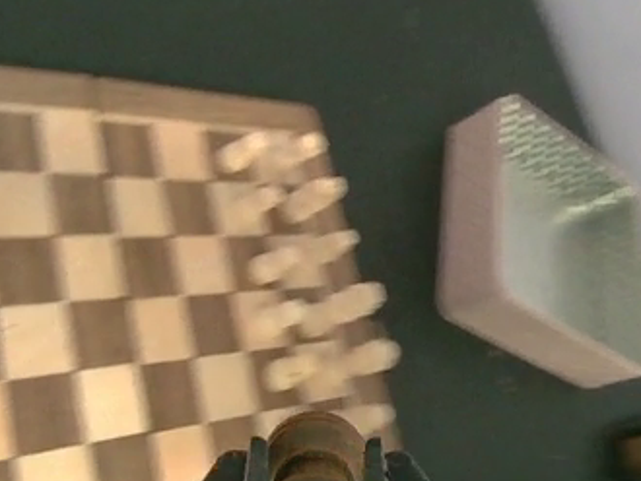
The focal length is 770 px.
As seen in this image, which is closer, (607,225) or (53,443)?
(53,443)

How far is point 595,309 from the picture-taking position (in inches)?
24.49

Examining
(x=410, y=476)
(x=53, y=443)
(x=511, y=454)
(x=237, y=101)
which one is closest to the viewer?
(x=410, y=476)

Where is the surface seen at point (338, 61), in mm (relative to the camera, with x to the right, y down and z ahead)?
(13, -128, 543)

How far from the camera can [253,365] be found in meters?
0.38

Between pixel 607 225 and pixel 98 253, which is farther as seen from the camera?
pixel 607 225

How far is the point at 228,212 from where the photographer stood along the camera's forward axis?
402 millimetres

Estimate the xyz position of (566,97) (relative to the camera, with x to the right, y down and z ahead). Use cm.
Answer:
(23.9, -13.9, 73.9)

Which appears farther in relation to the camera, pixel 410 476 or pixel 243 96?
pixel 243 96

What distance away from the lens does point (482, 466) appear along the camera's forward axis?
0.49 meters

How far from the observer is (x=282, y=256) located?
40.9 centimetres

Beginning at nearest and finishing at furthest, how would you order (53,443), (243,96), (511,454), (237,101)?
(53,443)
(237,101)
(243,96)
(511,454)

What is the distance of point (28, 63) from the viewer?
38.8 centimetres

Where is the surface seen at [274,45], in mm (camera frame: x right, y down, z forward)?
(-31, -130, 507)

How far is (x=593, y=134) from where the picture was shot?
77.7 centimetres

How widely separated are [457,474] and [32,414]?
271mm

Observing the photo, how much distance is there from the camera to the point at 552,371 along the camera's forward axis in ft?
1.85

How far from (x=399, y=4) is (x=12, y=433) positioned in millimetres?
453

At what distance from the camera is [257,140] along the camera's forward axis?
0.42 m

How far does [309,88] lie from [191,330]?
216 mm

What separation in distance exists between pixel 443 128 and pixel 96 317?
1.124 feet

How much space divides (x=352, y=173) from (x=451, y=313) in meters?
0.12

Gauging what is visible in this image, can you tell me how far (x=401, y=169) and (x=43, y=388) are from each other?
0.31 m
